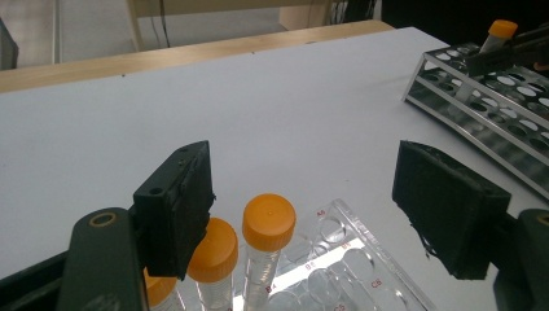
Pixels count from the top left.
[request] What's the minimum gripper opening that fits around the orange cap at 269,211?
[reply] 0.020 m
